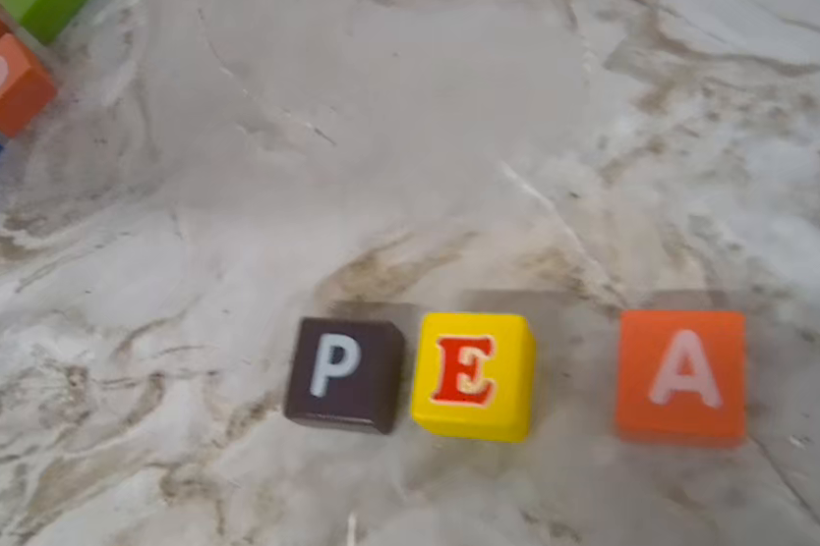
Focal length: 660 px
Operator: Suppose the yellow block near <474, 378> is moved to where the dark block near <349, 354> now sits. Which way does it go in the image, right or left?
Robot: left
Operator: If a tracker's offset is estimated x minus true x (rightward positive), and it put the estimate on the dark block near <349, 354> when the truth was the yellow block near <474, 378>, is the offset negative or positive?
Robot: negative
